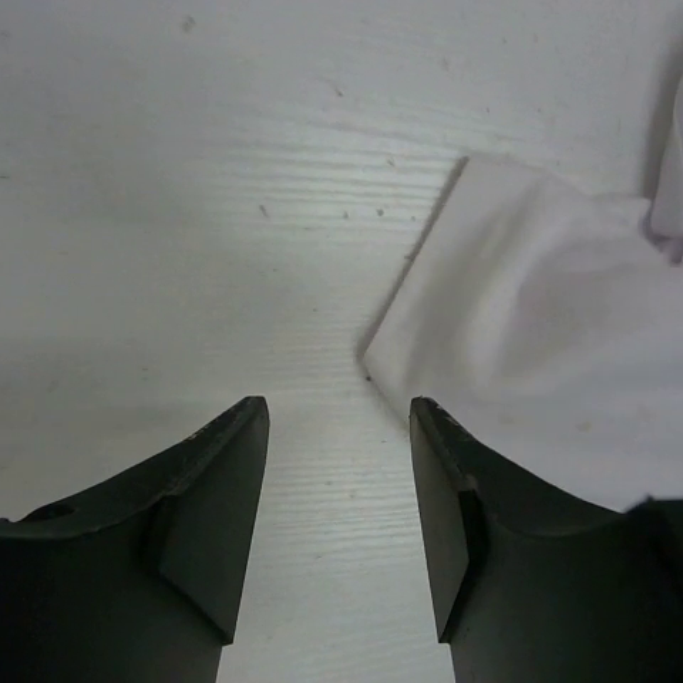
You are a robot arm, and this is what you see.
Camera view: the white fabric at (631, 376) left or right of the gripper?
Right

In gripper-forward terms, how far away is the white fabric at (631, 376) from the tips?
2.7 inches

